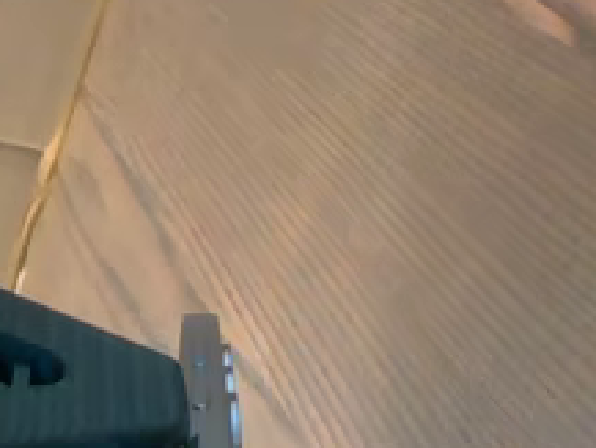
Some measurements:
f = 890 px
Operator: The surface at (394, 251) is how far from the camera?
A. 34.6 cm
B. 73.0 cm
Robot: A
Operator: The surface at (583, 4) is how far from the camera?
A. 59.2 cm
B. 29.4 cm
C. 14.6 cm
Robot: B
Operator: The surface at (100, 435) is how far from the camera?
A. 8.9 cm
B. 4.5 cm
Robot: A
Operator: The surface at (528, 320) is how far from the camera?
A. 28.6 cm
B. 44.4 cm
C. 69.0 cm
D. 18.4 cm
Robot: A
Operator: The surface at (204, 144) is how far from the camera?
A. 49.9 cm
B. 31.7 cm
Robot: A
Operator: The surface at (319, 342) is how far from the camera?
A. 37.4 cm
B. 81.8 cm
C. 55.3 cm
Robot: A
